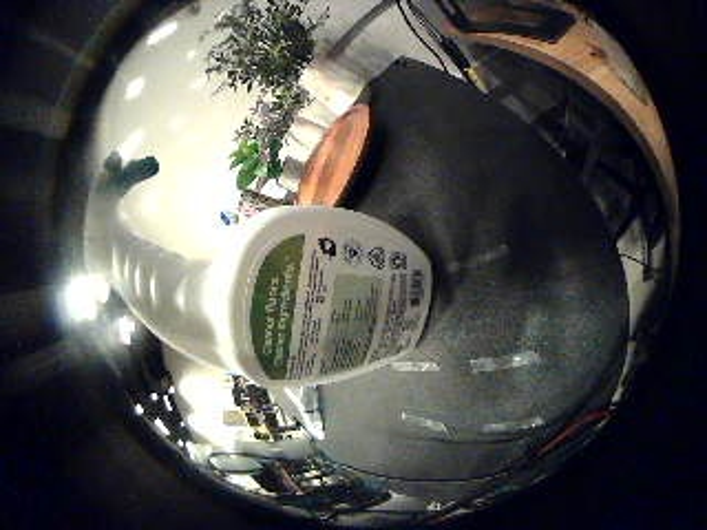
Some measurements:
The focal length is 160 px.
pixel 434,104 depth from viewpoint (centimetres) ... 18.5
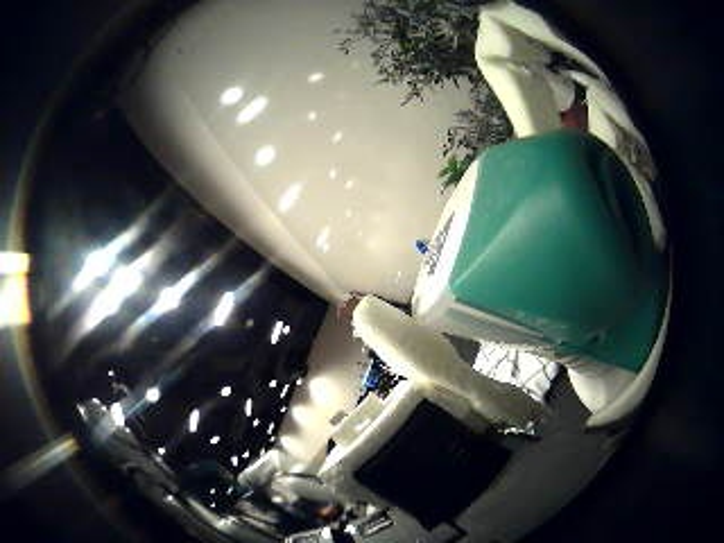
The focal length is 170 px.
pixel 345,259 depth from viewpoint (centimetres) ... 173.0
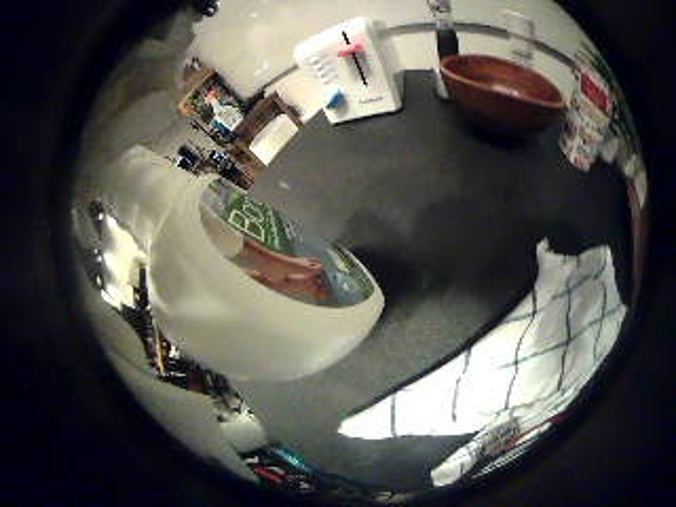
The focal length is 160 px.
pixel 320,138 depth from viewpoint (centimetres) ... 32.9
